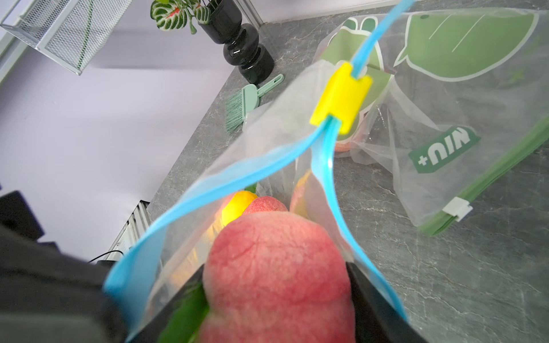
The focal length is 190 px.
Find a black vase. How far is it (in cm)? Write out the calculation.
Pixel: (246, 54)
Edges: (223, 55), (256, 29)
Size in the image = sqrt((256 - 223)^2 + (55 - 29)^2) = 42 px
Actual size: about 9.9 cm
Distance = focal length * actual size / size in the image = 190 * 9.9 / 42 = 44.8 cm
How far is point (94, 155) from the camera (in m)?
0.537
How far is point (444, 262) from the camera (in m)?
0.203
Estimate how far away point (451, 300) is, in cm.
19.0
